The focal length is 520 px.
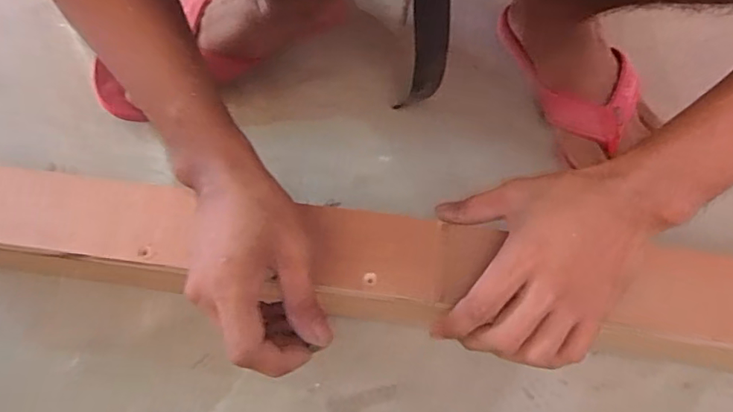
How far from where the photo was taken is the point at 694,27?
21.45 inches

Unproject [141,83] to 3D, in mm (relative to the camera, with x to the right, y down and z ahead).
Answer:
(-140, -76, 329)

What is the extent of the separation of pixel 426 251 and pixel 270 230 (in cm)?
11.9

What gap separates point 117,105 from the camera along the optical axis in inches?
19.15

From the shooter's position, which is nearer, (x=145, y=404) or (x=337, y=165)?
(x=145, y=404)

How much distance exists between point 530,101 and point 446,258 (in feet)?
0.827

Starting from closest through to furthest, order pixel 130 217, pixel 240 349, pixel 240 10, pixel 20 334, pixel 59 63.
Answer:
pixel 240 349 < pixel 130 217 < pixel 20 334 < pixel 240 10 < pixel 59 63

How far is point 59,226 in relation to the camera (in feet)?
1.225

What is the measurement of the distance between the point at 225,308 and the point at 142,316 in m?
0.175

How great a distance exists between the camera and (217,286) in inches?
11.51

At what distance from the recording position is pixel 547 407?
15.97 inches

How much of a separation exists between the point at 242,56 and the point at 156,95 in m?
0.195

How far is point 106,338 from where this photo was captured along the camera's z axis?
0.420 m

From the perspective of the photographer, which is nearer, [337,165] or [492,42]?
[337,165]

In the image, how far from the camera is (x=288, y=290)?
1.054 feet

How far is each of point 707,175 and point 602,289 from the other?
9.1 cm

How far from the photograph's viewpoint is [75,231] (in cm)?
37.2

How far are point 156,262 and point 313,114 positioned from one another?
222 mm

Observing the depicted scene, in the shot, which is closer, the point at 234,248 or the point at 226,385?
the point at 234,248

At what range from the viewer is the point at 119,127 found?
515 millimetres

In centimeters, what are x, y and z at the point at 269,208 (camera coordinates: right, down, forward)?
(-5.9, 0.2, 32.1)

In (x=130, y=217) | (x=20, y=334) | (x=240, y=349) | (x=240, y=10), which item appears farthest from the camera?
(x=240, y=10)

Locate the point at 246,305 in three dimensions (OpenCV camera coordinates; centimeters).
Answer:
(-6.7, 5.6, 28.9)
